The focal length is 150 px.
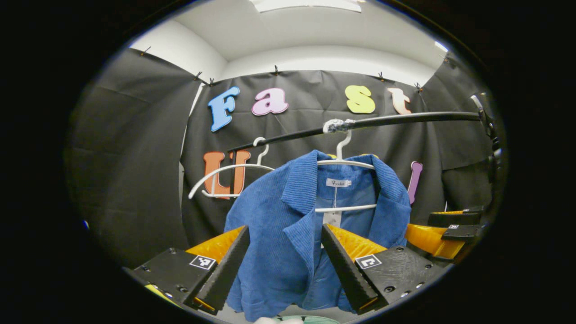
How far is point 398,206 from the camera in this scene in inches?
7.04

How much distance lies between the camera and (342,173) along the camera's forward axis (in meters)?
0.25

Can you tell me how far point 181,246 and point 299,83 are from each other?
54.17 inches

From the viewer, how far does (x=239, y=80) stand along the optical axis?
2.705 feet

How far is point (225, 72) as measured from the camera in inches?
51.95

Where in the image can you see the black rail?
[405,119]

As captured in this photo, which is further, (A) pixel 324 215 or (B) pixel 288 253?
(A) pixel 324 215

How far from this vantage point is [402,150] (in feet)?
1.95

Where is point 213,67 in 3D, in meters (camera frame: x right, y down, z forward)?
(-0.912, -1.362, 1.190)

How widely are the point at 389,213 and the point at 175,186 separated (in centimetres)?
95.4

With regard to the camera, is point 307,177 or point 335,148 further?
point 335,148

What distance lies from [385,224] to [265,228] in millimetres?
207

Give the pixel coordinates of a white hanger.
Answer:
(341,161)

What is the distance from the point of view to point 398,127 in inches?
23.95

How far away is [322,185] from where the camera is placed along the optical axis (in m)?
0.25

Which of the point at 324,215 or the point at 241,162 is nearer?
the point at 324,215

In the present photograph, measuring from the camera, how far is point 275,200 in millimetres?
219

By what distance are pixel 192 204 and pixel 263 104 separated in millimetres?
808

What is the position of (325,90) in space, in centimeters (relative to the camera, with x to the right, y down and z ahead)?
(22.5, -50.6, 73.1)
